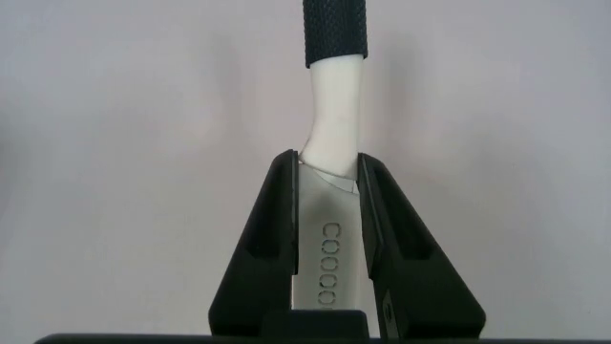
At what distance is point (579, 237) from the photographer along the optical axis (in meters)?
0.211

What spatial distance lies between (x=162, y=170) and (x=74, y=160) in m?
0.086

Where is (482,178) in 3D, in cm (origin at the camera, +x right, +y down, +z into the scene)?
(13.3, 0.6, 23.1)

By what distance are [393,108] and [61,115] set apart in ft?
0.994

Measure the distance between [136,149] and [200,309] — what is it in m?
0.147

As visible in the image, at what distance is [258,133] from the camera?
264 mm

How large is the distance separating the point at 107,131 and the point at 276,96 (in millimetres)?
157

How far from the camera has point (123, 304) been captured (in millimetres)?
224

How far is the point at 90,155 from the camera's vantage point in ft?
0.901

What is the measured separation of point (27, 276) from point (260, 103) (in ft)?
0.746

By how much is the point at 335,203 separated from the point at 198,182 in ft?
0.545

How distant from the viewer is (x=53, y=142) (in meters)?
0.283

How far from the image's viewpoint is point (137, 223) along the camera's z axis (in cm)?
24.6

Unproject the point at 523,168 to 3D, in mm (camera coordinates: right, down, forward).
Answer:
(164, -1, 230)

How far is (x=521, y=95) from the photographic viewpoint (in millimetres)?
247

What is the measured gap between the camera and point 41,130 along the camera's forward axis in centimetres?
28.8

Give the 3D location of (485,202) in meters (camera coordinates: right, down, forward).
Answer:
(0.132, 0.023, 0.225)

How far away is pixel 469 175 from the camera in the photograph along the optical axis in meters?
0.233
